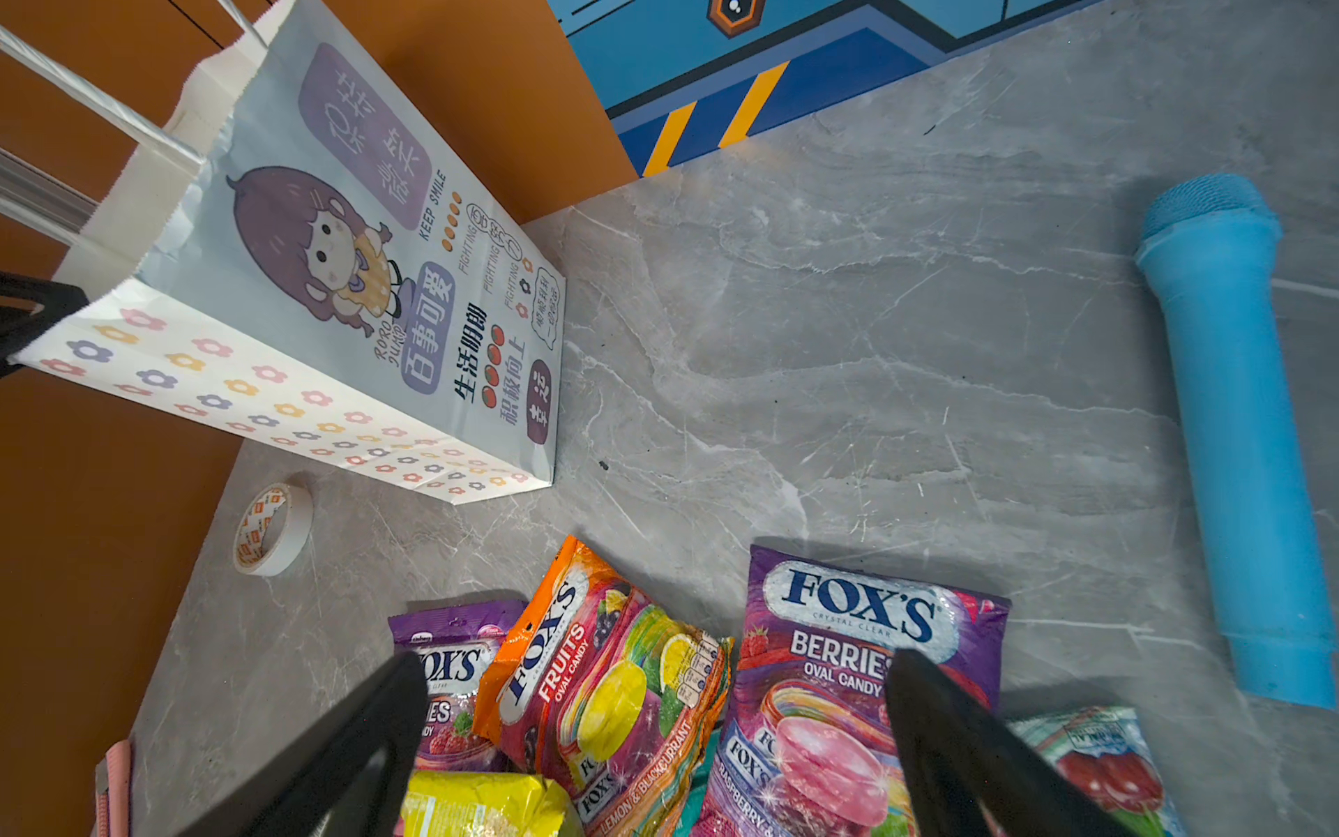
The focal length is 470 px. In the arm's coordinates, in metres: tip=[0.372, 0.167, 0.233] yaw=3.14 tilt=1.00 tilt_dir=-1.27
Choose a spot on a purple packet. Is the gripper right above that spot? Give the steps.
Purple packet: at (806, 771)
Where the gripper would land: (801, 662)
Offset right in the image ≈ -0.003 m
Offset up in the image ≈ -0.044 m
Image right, in the arm's axes = (cos(yaw), sin(yaw)) = (cos(3.14), sin(3.14)) = (-1.000, 0.002)
Image up, in the arm's axes = (-sin(yaw), cos(yaw)) = (-0.002, -1.000)
Move = offset right × image right + offset up × image up = -0.003 × (-1.000, 0.002) + (-0.044) × (-0.002, -1.000) = (0.003, 0.044) m
New position = tip + move = (0.372, 0.167) + (0.003, 0.044) = (0.375, 0.211) m
Distance to move = √(0.003² + 0.044²) = 0.044 m
Lined up (within 0.02 m)? 0.044 ≥ 0.02, so no
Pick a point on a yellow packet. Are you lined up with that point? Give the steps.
Yellow packet: at (453, 803)
Where the gripper would land: (801, 662)
Offset right in the image ≈ -0.178 m
Offset up in the image ≈ -0.061 m
Image right, in the arm's axes = (cos(yaw), sin(yaw)) = (cos(3.14), sin(3.14)) = (-1.000, 0.002)
Image up, in the arm's axes = (-sin(yaw), cos(yaw)) = (-0.002, -1.000)
Move = offset right × image right + offset up × image up = -0.178 × (-1.000, 0.002) + (-0.061) × (-0.002, -1.000) = (0.178, 0.061) m
New position = tip + move = (0.372, 0.167) + (0.178, 0.061) = (0.550, 0.228) m
Distance to move = √(0.178² + 0.061²) = 0.188 m
Lined up (within 0.02 m)? 0.188 ≥ 0.02, so no
